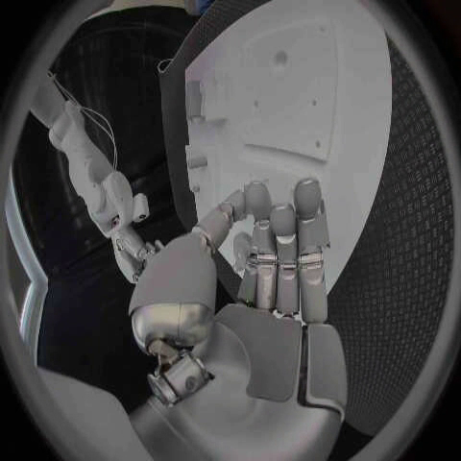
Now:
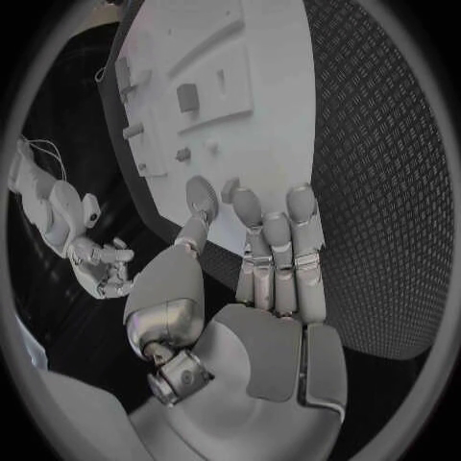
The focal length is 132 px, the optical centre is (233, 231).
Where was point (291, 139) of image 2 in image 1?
[326, 266]
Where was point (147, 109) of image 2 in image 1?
[213, 148]
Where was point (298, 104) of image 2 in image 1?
[339, 249]
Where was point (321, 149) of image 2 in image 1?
[342, 280]
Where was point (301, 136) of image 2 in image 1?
[332, 268]
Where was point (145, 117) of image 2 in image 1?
[210, 155]
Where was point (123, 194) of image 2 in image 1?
[161, 176]
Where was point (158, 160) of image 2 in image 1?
[215, 198]
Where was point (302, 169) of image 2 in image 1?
[325, 285]
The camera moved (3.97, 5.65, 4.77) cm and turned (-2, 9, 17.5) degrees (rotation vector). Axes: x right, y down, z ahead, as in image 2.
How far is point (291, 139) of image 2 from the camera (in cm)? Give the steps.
In image 1: (326, 266)
Lens distortion: too large to triangulate
Estimated depth ≈ 9.1 cm
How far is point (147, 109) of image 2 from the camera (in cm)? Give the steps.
In image 1: (213, 148)
Lens distortion: too large to triangulate
Estimated depth ≈ 15.1 cm
